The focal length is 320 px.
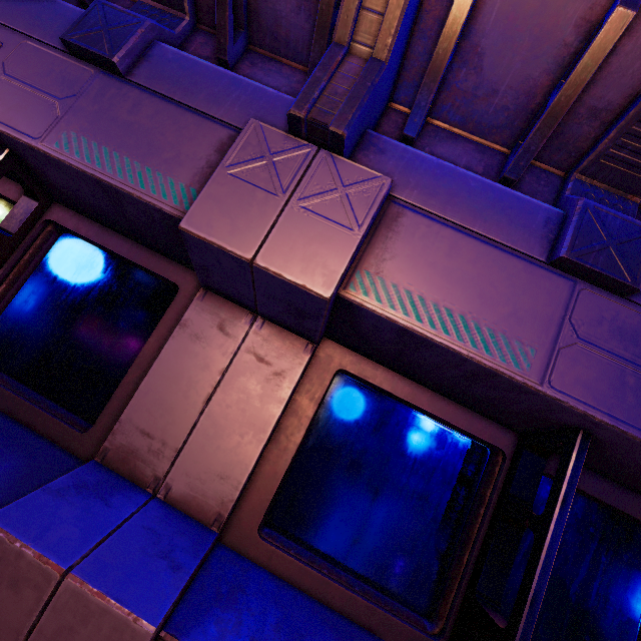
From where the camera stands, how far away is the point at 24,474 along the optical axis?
5.72 feet

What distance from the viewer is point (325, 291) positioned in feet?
5.10

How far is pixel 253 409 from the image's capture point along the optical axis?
6.43 feet

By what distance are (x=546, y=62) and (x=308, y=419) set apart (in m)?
2.39

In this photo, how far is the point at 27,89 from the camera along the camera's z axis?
2.00 metres

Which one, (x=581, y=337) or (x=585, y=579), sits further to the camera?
(x=585, y=579)

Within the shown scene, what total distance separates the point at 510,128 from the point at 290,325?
5.94 feet

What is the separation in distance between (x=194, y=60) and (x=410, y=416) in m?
2.72

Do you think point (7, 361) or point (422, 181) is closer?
point (422, 181)

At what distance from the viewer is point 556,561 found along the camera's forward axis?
204cm

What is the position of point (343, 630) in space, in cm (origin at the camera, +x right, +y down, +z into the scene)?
(12, 168, 174)

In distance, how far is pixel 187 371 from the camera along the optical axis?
79.3 inches

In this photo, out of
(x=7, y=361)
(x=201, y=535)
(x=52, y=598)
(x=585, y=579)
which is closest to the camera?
(x=52, y=598)

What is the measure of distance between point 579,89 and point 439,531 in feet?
8.55

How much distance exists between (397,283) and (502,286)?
56 centimetres

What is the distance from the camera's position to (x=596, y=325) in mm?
1656

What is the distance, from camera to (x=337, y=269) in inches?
62.2

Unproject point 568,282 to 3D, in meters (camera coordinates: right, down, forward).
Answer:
(1.32, -0.20, 1.71)

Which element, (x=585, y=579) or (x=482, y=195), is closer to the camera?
(x=482, y=195)

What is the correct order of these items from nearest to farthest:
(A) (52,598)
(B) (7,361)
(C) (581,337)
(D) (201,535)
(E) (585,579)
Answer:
(A) (52,598), (C) (581,337), (D) (201,535), (E) (585,579), (B) (7,361)

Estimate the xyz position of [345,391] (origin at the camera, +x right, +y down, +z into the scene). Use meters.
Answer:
(0.17, 0.50, 2.28)

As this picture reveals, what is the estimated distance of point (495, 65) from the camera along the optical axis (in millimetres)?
1784

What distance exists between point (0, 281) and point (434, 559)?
11.6 feet
